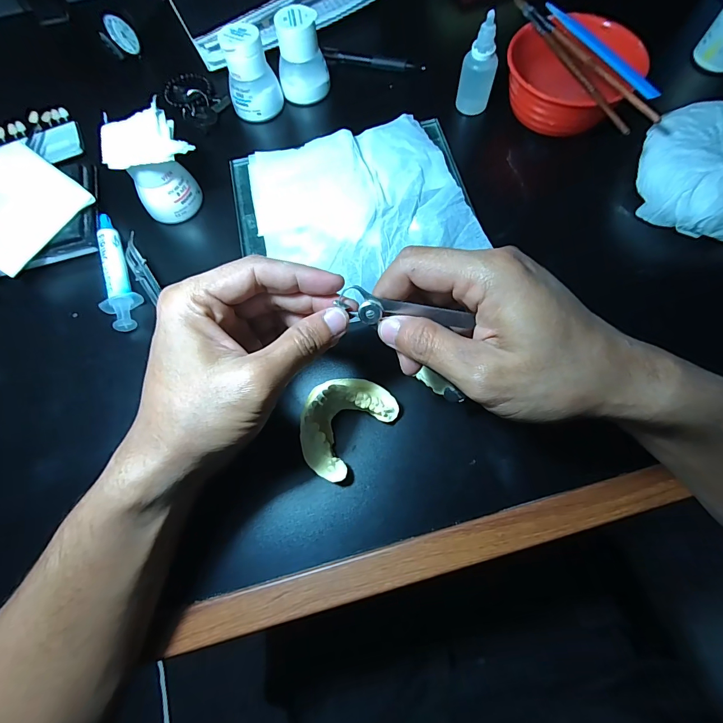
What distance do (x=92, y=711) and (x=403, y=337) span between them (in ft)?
0.806

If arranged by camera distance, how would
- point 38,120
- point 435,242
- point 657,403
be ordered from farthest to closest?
1. point 38,120
2. point 435,242
3. point 657,403

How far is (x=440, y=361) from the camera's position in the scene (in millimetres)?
184

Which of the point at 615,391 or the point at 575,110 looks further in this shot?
the point at 575,110

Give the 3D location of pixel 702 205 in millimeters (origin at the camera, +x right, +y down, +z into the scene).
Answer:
(258, -118, 281)

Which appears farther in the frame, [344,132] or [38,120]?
[38,120]

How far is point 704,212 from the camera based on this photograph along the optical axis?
0.281 meters

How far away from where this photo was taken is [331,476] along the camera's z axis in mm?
247

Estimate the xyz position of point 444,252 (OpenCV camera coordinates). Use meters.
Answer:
(0.040, -0.052, 0.179)

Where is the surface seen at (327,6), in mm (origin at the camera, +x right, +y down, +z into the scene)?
(-37, -387, 405)

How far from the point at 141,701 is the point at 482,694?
0.895 m

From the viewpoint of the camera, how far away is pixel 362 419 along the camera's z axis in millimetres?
271

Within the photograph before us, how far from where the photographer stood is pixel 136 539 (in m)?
0.184

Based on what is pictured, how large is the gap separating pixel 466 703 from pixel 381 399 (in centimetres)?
31.4

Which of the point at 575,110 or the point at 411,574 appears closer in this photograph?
the point at 411,574

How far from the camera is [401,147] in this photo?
327 mm

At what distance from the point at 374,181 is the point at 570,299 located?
20.6 cm

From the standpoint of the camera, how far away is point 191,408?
0.173 meters

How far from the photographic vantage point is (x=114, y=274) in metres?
0.301

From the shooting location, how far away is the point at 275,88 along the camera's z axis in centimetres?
36.4

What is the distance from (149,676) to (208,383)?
1055 millimetres

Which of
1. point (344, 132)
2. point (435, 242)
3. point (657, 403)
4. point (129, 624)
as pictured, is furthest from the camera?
point (344, 132)

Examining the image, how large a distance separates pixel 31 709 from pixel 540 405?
0.269 metres
